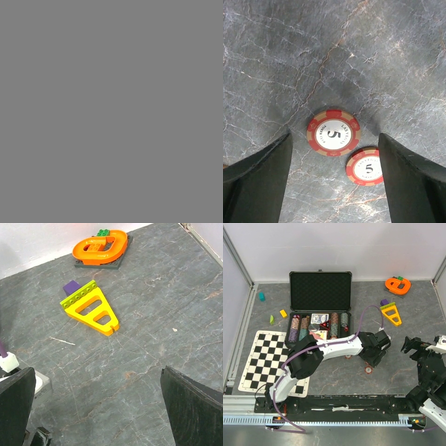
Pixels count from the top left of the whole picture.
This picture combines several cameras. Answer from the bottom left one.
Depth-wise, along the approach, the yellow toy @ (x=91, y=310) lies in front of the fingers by 11.6 inches.
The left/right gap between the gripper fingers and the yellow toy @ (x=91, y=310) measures 0.7 inches to the left.
